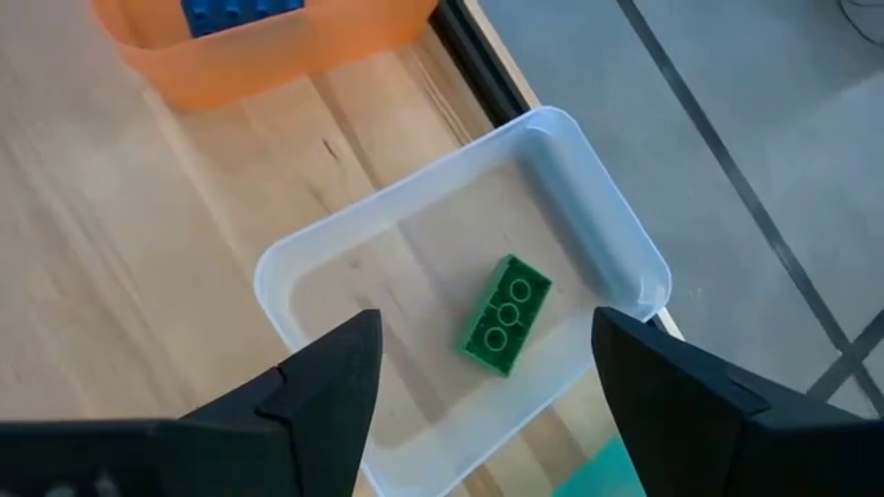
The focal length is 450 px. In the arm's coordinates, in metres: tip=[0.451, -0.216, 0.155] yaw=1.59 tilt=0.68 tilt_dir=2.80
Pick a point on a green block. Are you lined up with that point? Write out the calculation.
Green block: pixel (504, 316)
Where the gripper would land if it went straight down: (391, 353)
Error right in the picture ≈ 0.062 m
Error up in the picture ≈ 0.021 m
Picture right, in the arm's axes = (cos(yaw), sin(yaw)) = (cos(1.59), sin(1.59)) = (-0.019, 1.000)
Picture up, in the arm's axes = (-sin(yaw), cos(yaw)) = (-1.000, -0.019)
Move = error right * picture right + error up * picture up = 0.062 * (-0.019, 1.000) + 0.021 * (-1.000, -0.019) = (-0.022, 0.062) m
Goal = tip + move = (0.451, -0.216) + (-0.022, 0.062) = (0.429, -0.154) m
Distance to move = sqrt((-0.022)^2 + 0.062^2) = 0.066 m
Lined up (within 0.02 m)? 0.066 >= 0.02, so no
